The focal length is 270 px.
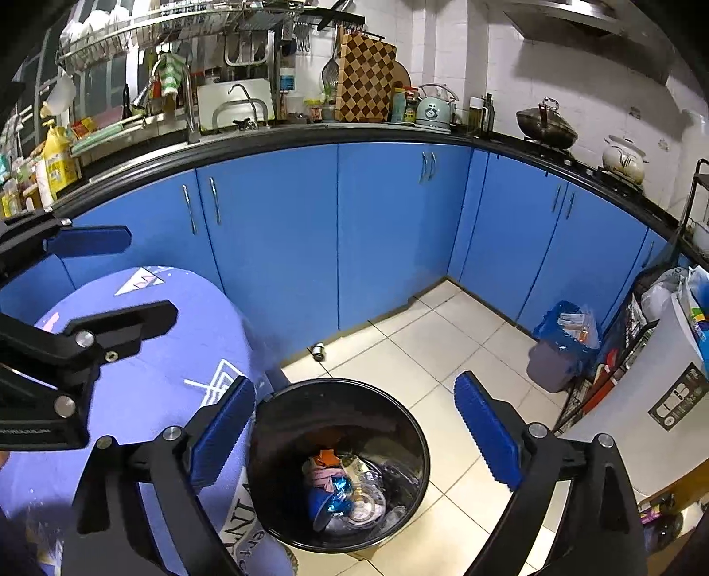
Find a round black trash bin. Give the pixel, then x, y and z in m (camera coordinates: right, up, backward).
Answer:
(266, 448), at (-0.125, -0.211, -0.333)

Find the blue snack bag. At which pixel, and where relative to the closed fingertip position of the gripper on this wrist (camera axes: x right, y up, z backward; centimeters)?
[330, 499], offset (-3.9, -28.3, -22.3)

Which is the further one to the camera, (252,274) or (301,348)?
(301,348)

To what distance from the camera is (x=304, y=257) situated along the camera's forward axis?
77.6 centimetres

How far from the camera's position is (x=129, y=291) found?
35.5 centimetres

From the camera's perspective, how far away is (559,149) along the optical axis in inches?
33.42

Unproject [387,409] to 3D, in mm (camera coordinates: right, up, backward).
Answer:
(42, -140, -328)

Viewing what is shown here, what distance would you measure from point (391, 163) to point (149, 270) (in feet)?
2.371

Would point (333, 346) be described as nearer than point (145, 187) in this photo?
No

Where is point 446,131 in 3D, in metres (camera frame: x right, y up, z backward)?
(0.469, 0.859, -1.131)

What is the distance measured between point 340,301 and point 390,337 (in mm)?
285

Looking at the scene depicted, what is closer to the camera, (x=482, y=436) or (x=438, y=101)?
(x=482, y=436)

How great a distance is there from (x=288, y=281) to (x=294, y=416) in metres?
0.496

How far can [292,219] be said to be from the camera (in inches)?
26.89

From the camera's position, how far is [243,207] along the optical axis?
578 mm

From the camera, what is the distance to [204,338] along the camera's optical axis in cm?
29.1

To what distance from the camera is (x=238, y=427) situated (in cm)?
8.3

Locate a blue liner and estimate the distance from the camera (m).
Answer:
(559,350), 0.771 m

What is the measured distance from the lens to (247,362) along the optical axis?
27.2 cm

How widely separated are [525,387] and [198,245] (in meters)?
1.210
